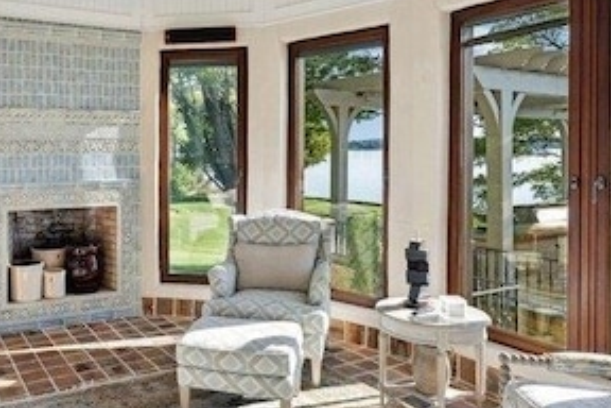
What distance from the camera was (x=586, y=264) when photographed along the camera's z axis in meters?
3.65

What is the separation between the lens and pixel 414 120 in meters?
4.28

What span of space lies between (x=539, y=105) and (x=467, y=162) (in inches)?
21.9

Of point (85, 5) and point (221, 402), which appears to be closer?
point (221, 402)

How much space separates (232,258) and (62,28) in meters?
2.28

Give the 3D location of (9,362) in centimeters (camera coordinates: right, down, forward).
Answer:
(-195, 105, 374)

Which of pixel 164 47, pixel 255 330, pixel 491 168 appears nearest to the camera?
pixel 255 330

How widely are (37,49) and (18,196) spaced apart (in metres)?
1.16

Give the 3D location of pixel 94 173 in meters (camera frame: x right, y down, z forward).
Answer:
(-1.74, -0.25, 4.71)

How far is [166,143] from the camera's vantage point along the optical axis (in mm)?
5004

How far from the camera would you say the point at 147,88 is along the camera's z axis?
489 centimetres

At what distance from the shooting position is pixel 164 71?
4.95 m

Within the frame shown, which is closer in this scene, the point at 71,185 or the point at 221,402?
the point at 221,402

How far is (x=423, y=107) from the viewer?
13.9 feet

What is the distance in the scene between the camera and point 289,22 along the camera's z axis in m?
4.77

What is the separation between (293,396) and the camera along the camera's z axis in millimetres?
3258

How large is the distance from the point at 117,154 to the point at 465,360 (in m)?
2.94

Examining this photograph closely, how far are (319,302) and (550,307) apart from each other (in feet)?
4.23

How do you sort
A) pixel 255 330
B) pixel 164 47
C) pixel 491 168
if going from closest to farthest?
pixel 255 330
pixel 491 168
pixel 164 47

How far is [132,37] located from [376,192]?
7.62ft

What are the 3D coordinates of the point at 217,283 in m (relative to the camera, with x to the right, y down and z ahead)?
(-0.57, 0.49, 3.78)

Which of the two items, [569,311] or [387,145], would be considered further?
[387,145]

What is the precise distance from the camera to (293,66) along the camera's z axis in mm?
4940
